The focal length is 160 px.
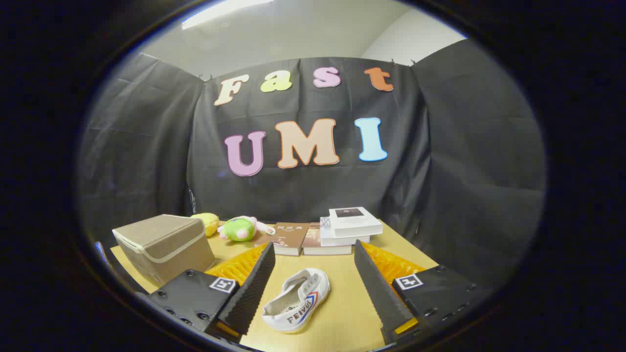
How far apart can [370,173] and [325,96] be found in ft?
2.217

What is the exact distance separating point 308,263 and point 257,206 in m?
0.679

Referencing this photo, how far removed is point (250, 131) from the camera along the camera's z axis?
0.997 m

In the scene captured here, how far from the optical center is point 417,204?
892 mm

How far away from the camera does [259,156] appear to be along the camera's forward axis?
39.45 inches

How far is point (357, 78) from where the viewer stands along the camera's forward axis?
3.010ft

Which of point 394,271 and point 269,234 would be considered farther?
point 269,234

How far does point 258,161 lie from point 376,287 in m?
1.045

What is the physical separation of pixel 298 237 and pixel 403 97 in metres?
1.178

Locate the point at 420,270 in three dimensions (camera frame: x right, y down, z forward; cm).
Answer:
(7.0, 6.8, 7.4)

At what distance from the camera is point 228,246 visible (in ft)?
1.767

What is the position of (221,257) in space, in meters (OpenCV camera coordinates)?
(-0.340, 0.308, 0.437)

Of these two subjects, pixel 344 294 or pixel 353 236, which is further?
pixel 353 236

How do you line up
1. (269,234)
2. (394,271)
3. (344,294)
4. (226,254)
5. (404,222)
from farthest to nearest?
1. (404,222)
2. (269,234)
3. (226,254)
4. (344,294)
5. (394,271)

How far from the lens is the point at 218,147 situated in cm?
101.0

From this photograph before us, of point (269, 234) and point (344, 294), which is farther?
point (269, 234)

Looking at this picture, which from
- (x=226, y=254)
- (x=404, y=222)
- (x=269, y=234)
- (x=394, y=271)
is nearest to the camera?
(x=394, y=271)

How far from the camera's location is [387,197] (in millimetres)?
931

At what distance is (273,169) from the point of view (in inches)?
39.47

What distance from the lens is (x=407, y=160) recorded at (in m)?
0.898

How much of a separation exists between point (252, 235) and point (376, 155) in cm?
84.4

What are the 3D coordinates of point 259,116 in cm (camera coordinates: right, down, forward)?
(-40.2, -53.0, 98.8)

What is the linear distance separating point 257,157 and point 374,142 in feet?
2.502
